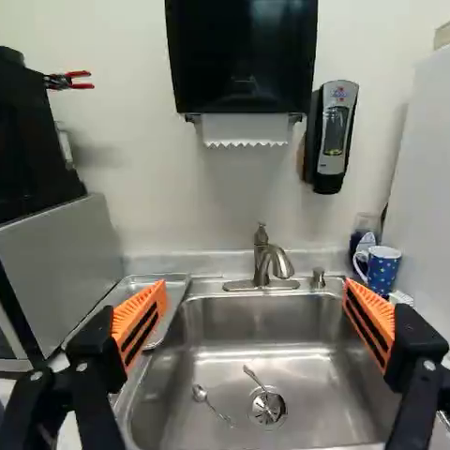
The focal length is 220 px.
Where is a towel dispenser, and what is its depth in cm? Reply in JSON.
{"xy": [243, 53], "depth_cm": 43.1}
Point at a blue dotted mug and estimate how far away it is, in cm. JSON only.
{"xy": [382, 260], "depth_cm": 65.5}
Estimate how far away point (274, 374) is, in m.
0.69
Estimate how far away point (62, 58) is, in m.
0.60
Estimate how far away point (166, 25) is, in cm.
40.6
